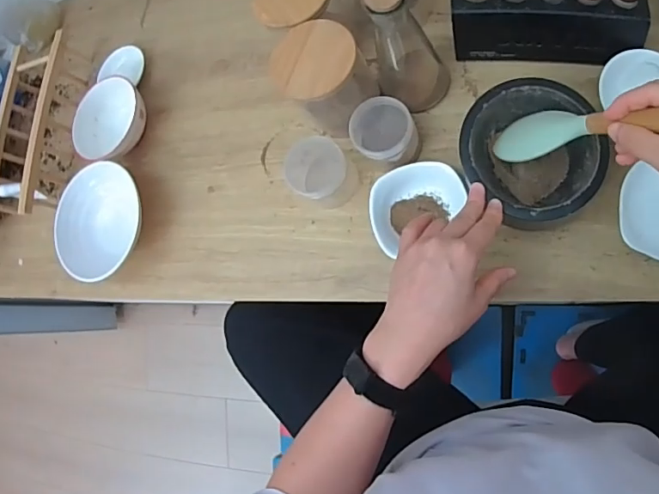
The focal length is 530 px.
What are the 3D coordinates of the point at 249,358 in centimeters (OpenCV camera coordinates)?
(-11.3, 15.2, 71.4)

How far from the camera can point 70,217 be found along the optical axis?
642 mm

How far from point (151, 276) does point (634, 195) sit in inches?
22.86

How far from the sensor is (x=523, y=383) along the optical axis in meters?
1.040

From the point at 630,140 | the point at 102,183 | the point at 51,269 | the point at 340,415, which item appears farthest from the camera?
the point at 51,269

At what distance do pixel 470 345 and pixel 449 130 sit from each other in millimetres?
613

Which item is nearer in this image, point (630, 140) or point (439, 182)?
point (630, 140)

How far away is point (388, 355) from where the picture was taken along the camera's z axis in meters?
0.386

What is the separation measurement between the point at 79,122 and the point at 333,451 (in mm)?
539

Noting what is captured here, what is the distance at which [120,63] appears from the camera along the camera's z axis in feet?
2.351

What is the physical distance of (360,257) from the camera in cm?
57.5

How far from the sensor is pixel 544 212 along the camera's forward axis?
0.439 metres

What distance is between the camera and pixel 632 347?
0.852 metres

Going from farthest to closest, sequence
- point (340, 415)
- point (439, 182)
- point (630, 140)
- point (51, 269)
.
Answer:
point (51, 269)
point (439, 182)
point (340, 415)
point (630, 140)

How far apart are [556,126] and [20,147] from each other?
30.85 inches

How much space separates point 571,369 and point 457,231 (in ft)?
2.181

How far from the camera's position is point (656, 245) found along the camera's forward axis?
0.465 meters

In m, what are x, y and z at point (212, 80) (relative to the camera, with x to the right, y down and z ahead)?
(-0.159, -0.221, 0.670)

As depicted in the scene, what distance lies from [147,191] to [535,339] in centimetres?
81.6

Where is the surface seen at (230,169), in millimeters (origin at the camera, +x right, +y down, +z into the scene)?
(-123, -96, 640)

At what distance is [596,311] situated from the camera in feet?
3.267
